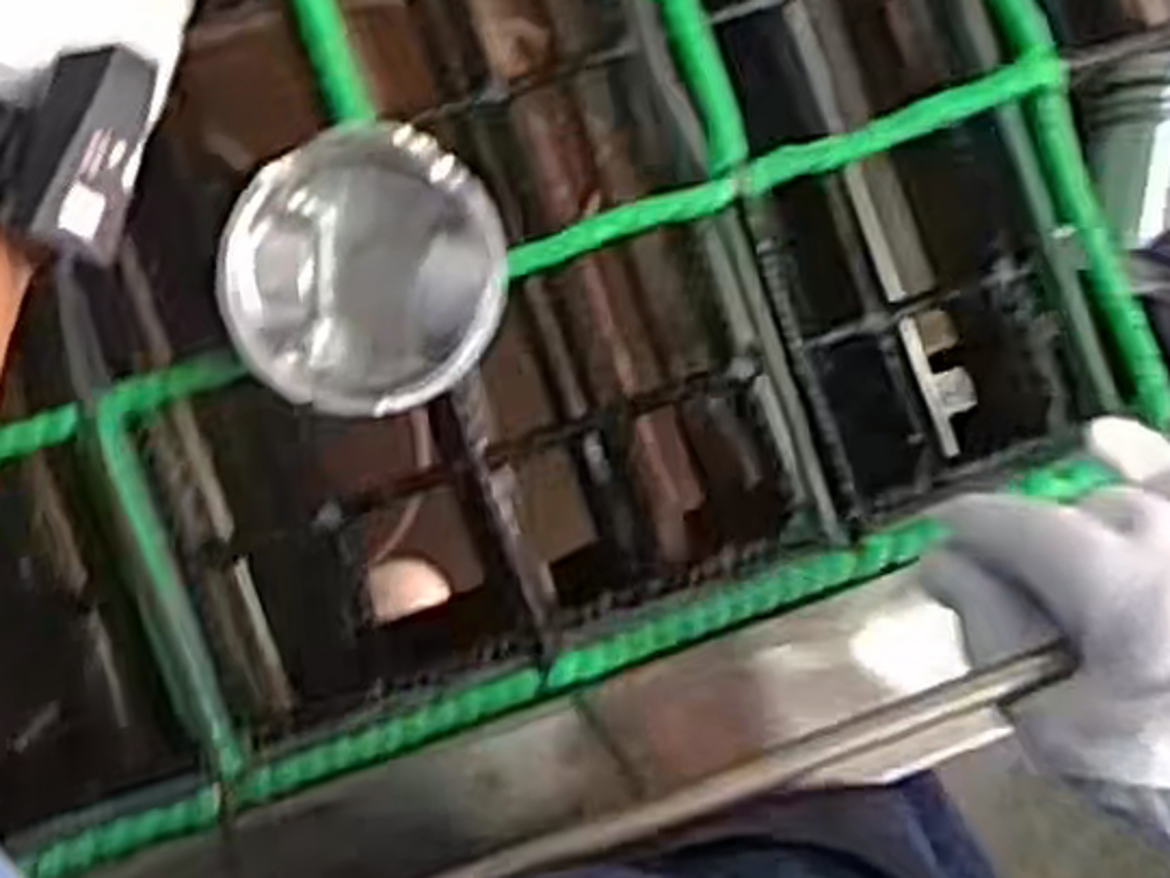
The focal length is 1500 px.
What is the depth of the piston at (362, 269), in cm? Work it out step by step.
Endpoints: (362, 122), (362, 418)
True size ≈ 10.3 cm
Apparent size = 418 - 122 = 296 px
Depth = focal length × true size / apparent size = 1500 × 10.3 / 296 = 52.2 cm
